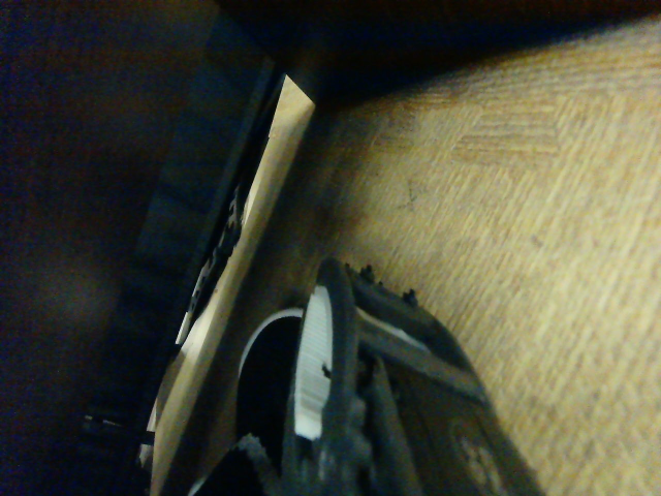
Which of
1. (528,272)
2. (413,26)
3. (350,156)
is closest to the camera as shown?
(528,272)

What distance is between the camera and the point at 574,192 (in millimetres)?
61

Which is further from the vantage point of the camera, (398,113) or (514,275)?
(398,113)

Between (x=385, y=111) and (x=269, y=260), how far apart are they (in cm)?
12.8

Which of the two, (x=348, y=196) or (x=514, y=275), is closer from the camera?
(x=514, y=275)

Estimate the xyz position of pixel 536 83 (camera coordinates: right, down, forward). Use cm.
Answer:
(6.0, -3.8, 7.7)

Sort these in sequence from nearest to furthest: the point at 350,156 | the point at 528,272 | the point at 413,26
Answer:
the point at 528,272
the point at 413,26
the point at 350,156

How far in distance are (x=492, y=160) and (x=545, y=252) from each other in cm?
3.0

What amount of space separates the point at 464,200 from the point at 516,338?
0.038 meters

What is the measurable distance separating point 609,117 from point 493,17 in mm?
47

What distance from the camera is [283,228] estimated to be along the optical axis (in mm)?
209

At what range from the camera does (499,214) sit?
0.073 metres

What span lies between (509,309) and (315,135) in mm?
180

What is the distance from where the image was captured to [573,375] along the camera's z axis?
52 mm

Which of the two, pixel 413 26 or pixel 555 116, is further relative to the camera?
pixel 413 26

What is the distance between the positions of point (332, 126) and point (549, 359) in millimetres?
168

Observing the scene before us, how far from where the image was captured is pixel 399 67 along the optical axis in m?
0.133

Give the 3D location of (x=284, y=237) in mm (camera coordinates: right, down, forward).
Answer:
(-16, 7, 204)

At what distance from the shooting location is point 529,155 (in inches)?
2.84

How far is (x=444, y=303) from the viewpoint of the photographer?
0.256 feet

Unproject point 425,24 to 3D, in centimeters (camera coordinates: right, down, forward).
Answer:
(4.1, -7.1, 10.3)

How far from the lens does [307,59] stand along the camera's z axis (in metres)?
0.181

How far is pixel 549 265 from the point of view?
2.39 inches
